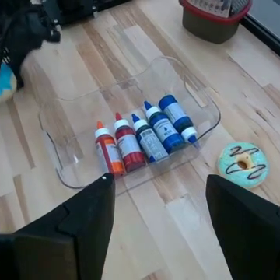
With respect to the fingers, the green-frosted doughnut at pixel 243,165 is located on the right.
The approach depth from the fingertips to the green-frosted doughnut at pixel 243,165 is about 0.29m.
